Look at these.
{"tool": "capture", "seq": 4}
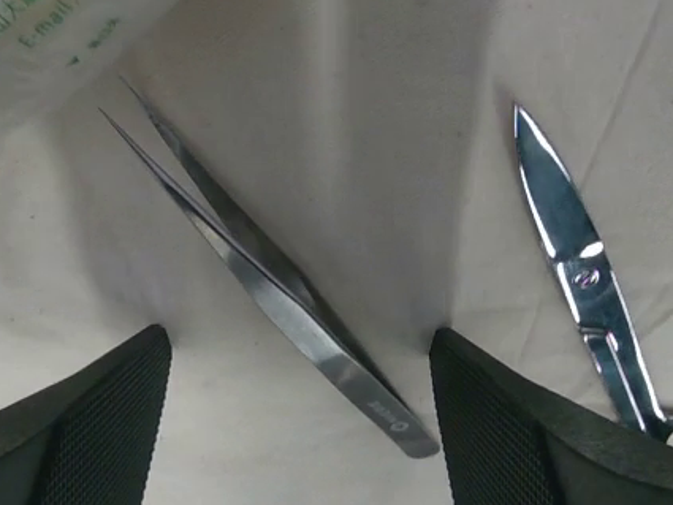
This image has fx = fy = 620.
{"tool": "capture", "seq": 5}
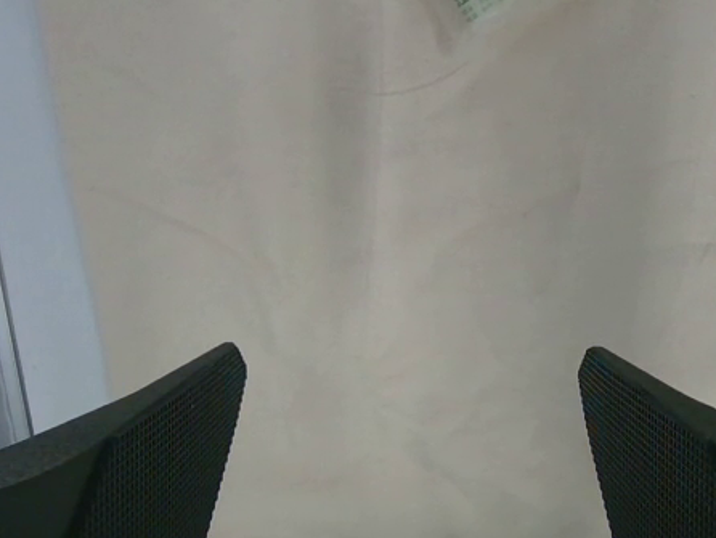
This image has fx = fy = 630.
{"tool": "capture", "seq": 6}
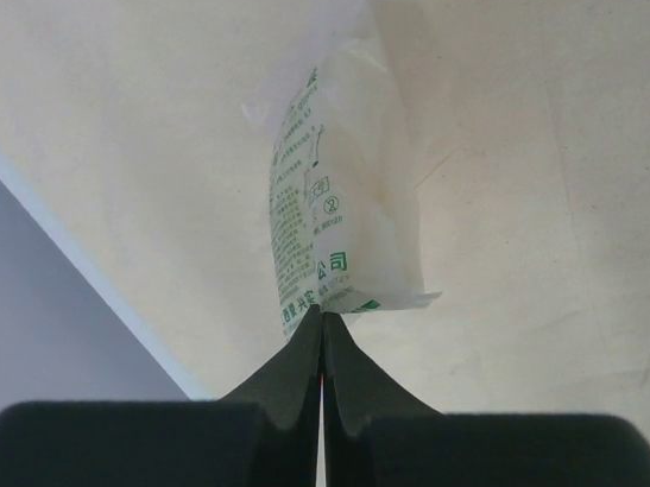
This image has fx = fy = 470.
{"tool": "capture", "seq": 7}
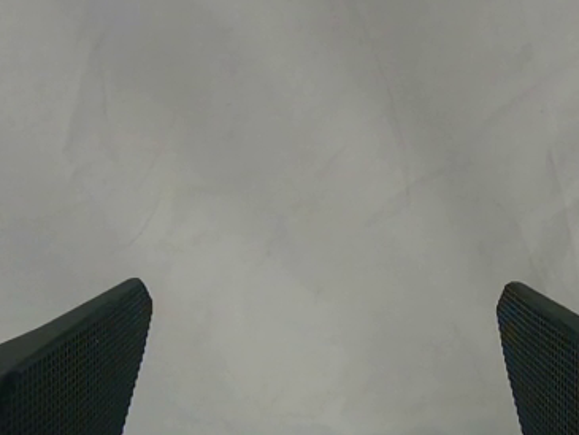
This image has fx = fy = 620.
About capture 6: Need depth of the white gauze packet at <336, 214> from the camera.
Depth: 13.1 centimetres.
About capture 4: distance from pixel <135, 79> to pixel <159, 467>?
approx 12.5 centimetres
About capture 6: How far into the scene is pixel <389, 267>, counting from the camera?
It's roughly 13.8 centimetres from the lens.
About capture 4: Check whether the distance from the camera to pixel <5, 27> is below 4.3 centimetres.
No.
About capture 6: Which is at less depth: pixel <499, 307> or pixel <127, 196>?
Pixel <499, 307> is in front.
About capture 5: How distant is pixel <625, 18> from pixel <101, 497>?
About 26.5 centimetres, straight-line.
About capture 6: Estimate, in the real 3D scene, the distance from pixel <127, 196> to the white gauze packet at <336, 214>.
Close to 20.1 centimetres.
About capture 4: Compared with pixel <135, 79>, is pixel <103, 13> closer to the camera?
Yes.
